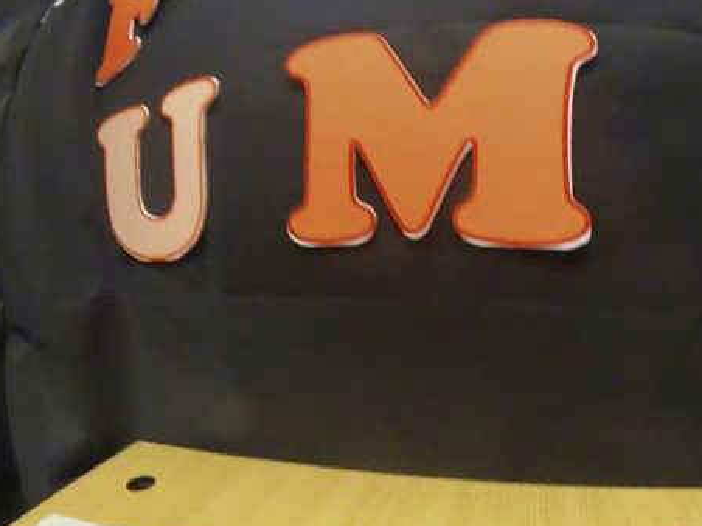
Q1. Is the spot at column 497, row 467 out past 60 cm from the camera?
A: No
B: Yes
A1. A

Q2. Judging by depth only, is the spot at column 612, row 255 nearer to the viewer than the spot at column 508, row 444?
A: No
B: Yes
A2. B

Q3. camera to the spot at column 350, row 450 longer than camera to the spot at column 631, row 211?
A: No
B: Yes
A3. B

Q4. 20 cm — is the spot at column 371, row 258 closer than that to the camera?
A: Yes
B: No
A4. B

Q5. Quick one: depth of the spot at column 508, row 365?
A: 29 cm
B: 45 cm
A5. B

